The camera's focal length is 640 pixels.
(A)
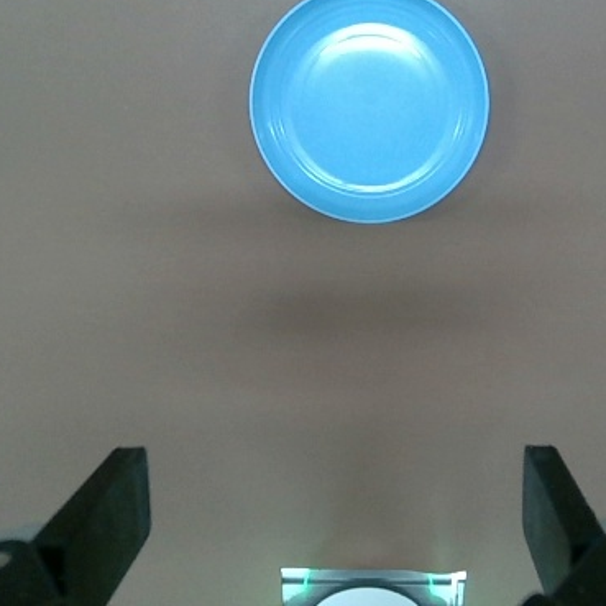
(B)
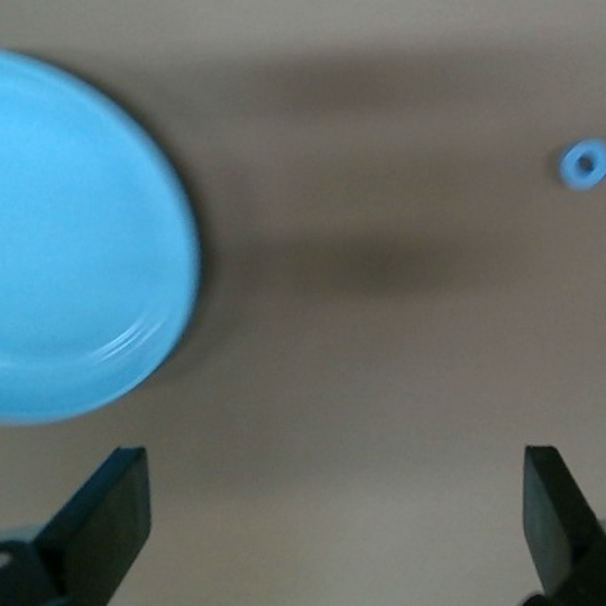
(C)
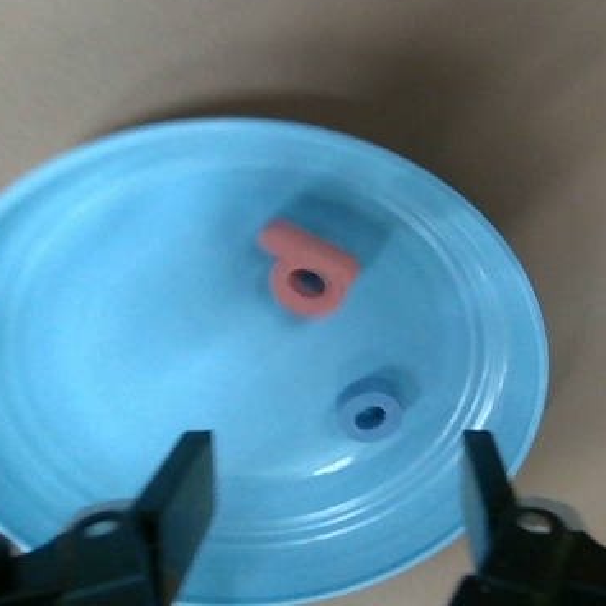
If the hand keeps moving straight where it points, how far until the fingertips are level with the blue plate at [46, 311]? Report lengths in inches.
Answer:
1.7
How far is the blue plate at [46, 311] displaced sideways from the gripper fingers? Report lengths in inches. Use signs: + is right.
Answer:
-3.8
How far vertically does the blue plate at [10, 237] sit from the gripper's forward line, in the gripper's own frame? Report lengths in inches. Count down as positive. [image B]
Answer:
-1.5
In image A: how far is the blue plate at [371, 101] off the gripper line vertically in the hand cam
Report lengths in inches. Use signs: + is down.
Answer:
-5.1
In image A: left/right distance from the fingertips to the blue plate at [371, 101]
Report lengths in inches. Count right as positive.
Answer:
0.2
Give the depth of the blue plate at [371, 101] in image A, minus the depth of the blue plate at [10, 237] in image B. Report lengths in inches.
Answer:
8.4
